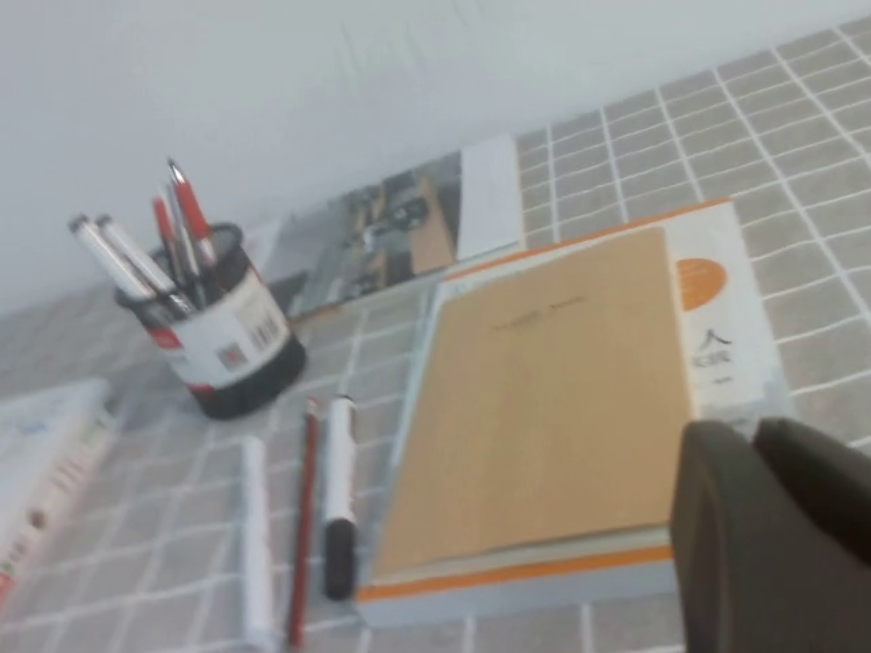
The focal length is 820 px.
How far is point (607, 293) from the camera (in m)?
0.432
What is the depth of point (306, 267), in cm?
69.2
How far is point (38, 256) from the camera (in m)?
0.906
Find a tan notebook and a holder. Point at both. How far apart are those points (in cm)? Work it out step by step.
Tan notebook: pixel (545, 395), depth ~ 38.6 cm
Holder: pixel (233, 342), depth ~ 52.3 cm
Difference across the image ~ 18.0 cm
Depth difference = 52.3 - 38.6 = 13.7 cm
Total distance = sqrt(difference across the image**2 + depth difference**2) = sqrt(18.0**2 + 13.7**2) = 22.6 cm
